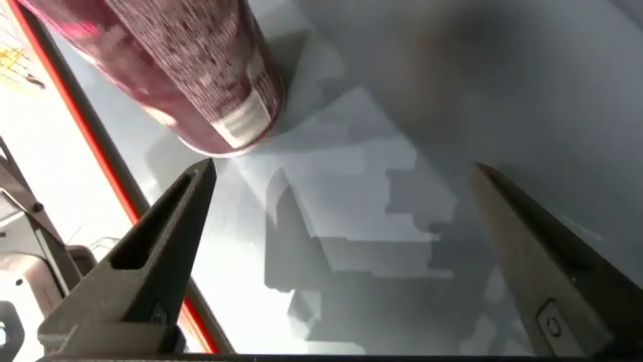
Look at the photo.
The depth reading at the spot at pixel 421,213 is 18.0 cm.
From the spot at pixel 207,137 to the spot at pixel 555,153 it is 19.2 cm.
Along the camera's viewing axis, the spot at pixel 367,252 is 17.6 cm out.
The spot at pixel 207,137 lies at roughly 16.8 cm from the camera.
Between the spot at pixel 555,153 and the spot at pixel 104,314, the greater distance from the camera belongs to the spot at pixel 555,153.
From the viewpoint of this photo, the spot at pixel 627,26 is 19.7 cm away.
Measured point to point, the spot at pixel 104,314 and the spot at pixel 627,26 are 28.9 cm apart.
